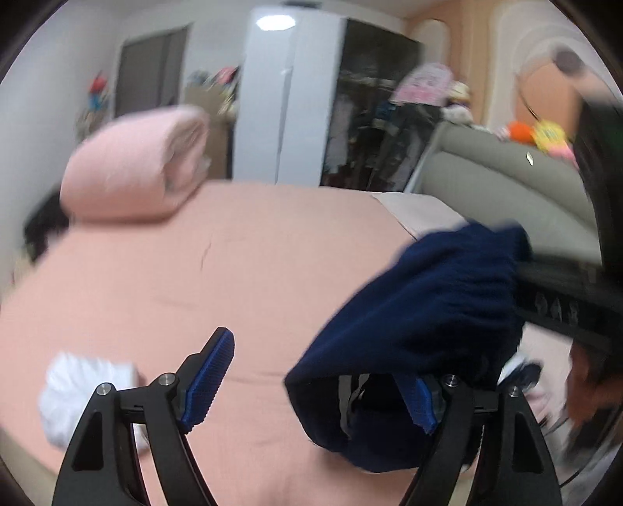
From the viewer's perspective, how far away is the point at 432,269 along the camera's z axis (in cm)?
9.5

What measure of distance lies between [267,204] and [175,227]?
425 mm

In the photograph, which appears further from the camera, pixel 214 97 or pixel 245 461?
pixel 214 97

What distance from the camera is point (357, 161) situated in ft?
6.555

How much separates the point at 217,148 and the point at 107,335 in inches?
73.30

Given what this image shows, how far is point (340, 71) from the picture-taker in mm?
1491

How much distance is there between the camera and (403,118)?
1.773 meters

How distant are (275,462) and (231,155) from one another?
2.091m

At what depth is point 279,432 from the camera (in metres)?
0.298

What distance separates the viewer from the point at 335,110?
5.586ft

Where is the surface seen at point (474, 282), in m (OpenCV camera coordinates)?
(0.065, 0.006, 0.078)

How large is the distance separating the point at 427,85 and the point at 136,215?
2.006 metres

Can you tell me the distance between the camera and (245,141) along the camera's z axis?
1.741m

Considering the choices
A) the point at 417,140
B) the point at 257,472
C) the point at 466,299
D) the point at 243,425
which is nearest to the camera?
the point at 466,299

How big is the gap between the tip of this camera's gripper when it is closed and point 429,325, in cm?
6.9

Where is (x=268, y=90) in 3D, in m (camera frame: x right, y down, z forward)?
(-0.312, -1.400, 1.511)

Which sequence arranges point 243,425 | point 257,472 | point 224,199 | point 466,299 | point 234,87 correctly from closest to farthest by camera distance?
point 466,299 < point 257,472 < point 243,425 < point 224,199 < point 234,87

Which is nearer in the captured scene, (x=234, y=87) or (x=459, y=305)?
(x=459, y=305)

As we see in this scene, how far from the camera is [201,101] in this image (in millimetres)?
1508

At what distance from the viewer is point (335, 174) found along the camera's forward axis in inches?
80.54

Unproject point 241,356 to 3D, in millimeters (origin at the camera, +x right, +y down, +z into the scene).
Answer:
(-120, 160, 408)

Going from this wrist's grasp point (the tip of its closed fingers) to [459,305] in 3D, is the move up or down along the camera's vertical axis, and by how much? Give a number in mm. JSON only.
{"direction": "up", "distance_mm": 21}

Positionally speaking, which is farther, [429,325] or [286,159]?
[286,159]

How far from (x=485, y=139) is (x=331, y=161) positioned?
132.1 cm

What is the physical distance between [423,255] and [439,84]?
1879mm

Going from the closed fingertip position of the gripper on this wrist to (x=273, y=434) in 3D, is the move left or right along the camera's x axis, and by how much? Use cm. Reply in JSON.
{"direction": "left", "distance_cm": 5.2}

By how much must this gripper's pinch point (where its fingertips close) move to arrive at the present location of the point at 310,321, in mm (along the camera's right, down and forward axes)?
(6, 79, 375)
